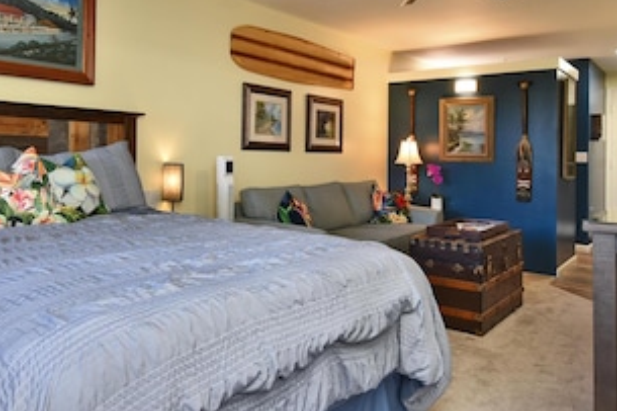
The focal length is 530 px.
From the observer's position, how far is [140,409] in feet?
3.76

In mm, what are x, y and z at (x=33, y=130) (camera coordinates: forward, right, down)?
(3178, -1704, -468)

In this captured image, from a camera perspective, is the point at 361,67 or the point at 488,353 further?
the point at 361,67

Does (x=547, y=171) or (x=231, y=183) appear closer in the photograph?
(x=231, y=183)

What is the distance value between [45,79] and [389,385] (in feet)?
8.88

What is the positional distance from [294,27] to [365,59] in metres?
1.40

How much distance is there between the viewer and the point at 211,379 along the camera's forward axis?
1.31 meters

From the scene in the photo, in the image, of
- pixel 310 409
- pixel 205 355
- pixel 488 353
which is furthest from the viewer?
pixel 488 353

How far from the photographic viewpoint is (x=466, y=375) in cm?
311

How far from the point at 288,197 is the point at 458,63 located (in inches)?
156

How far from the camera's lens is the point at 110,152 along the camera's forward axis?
3.25 m

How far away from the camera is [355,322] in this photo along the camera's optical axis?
1.82m

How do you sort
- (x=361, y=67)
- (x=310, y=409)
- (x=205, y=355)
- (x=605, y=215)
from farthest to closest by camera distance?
(x=361, y=67) > (x=605, y=215) > (x=310, y=409) > (x=205, y=355)

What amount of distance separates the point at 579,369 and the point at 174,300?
272 centimetres

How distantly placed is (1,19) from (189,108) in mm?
1528

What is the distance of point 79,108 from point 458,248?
2.80m

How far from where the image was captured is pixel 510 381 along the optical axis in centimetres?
304

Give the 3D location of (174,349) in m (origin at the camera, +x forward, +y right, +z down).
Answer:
(1.25, -0.31, 0.33)

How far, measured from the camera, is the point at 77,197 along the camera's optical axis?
9.00ft

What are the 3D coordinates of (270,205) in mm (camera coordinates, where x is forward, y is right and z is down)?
(4489, -337, -15)

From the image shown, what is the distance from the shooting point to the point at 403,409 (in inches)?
91.1

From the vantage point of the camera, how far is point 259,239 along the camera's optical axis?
7.49ft

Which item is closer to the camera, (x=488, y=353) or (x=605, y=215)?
(x=605, y=215)
